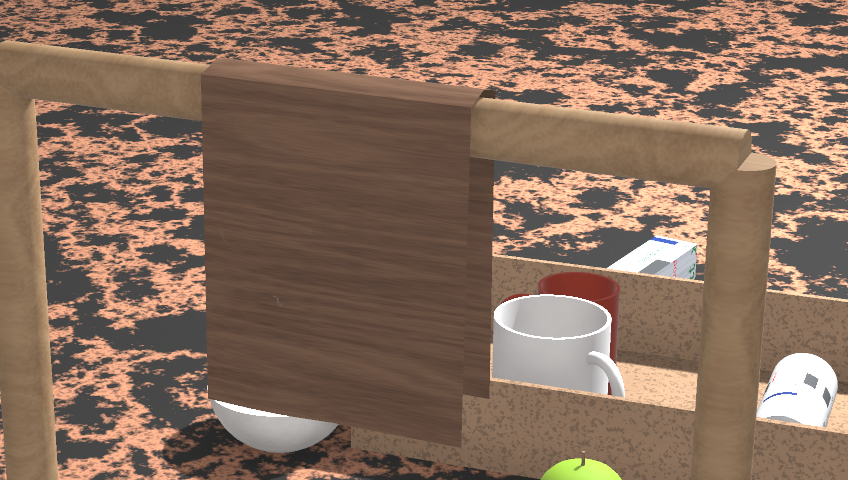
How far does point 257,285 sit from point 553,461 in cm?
55.8

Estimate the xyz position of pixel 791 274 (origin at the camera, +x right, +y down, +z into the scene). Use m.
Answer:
(0.358, 0.034, 1.820)

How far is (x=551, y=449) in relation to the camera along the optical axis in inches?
55.00

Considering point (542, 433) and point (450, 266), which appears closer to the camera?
point (450, 266)

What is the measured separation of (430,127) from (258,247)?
11.0 centimetres

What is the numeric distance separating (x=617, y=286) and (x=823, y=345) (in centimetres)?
19.0

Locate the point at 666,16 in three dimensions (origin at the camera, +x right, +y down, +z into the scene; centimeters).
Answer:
(36.9, -34.0, 284.5)

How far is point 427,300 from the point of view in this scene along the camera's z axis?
85.8 centimetres

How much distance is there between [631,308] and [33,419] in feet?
2.442

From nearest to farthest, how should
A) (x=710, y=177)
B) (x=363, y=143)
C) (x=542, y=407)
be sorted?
(x=710, y=177), (x=363, y=143), (x=542, y=407)

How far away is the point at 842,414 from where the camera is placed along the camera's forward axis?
151.5cm

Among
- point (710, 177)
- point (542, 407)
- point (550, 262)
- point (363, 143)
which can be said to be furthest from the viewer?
point (550, 262)

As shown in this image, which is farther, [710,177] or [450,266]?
[450,266]

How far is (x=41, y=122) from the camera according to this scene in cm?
227.6

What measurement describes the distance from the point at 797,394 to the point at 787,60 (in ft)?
4.114

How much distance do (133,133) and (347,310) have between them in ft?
4.612

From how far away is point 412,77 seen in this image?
98.16 inches

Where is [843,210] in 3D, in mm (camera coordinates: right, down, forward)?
(450, -32, 2001)

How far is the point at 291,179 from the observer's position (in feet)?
2.841

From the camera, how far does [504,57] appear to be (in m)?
2.599

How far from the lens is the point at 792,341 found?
5.179 ft

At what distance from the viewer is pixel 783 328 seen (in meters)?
1.577

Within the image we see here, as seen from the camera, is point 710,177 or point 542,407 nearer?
point 710,177
